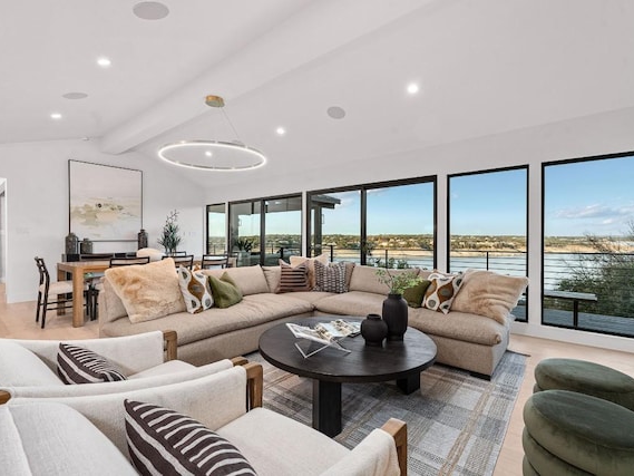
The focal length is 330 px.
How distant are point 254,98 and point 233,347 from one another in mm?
3516

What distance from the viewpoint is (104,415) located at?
3.31 feet

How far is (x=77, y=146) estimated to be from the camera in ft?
22.4

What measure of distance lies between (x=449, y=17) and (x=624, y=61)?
1.71 meters

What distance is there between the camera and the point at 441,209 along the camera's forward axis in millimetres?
5048

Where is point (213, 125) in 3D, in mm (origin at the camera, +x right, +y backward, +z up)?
(-1817, -5870, 1972)

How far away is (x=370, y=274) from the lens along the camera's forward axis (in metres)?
4.50

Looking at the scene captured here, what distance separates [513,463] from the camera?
1865 mm

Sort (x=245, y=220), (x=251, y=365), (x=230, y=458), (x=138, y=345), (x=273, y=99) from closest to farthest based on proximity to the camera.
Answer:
(x=230, y=458) → (x=251, y=365) → (x=138, y=345) → (x=273, y=99) → (x=245, y=220)

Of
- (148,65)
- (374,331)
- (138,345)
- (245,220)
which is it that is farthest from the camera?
(245,220)

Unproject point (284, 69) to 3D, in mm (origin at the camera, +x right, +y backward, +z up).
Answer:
(-341, -3530, 1774)

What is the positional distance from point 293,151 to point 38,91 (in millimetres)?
3626

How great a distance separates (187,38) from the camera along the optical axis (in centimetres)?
326

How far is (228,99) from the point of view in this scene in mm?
4236

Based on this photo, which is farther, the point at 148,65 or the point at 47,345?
the point at 148,65

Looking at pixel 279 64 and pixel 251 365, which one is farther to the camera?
pixel 279 64

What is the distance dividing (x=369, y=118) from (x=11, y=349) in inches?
178

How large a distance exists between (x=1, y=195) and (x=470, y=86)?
9831 mm

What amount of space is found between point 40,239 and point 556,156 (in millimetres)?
8712

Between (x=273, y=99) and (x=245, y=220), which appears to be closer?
(x=273, y=99)

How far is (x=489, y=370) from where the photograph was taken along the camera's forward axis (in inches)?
113

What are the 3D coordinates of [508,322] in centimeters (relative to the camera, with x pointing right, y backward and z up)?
(189, -331, -84)

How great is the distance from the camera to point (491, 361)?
286 centimetres
